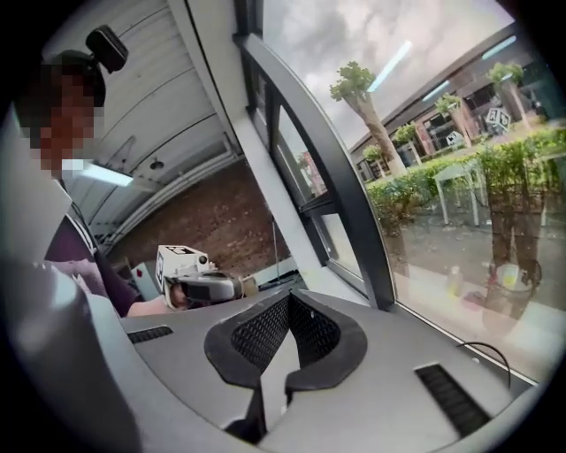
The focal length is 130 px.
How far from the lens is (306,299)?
88 millimetres

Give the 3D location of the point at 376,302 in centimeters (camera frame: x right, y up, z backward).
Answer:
(42.7, -36.9, -52.0)

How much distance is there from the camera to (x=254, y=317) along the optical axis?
0.069 m

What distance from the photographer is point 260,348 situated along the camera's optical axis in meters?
0.069

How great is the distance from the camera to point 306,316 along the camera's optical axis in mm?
81

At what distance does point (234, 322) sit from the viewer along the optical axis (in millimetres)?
61

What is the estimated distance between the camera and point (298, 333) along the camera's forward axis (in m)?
0.087

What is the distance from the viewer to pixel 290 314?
0.316 feet

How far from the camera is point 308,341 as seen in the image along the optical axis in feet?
0.256

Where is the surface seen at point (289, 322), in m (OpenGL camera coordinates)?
(0.002, -0.081, -0.097)

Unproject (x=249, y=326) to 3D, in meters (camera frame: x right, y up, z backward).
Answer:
(-0.022, -0.058, -0.065)

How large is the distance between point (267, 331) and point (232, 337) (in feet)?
0.112

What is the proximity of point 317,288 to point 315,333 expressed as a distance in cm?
119.3

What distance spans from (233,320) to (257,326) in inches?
0.72

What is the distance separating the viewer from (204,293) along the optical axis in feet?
0.417
